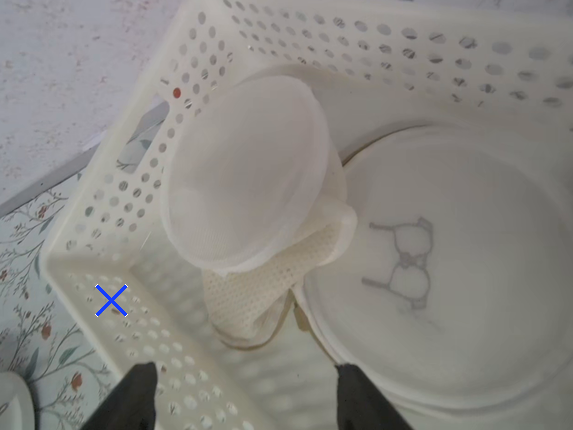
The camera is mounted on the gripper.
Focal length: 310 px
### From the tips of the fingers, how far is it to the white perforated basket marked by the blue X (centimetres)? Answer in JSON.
{"answer_cm": 18.3}

